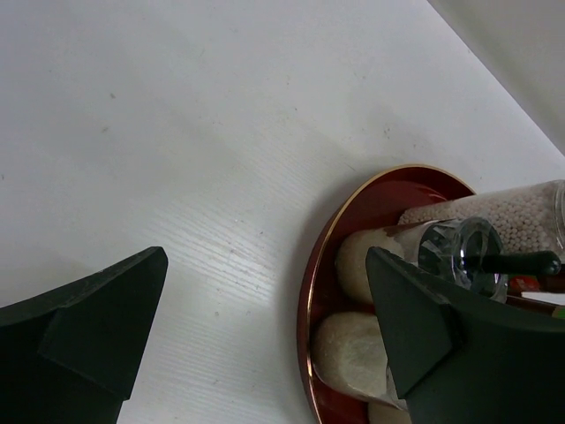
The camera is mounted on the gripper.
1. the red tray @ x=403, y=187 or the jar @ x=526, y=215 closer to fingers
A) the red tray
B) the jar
B
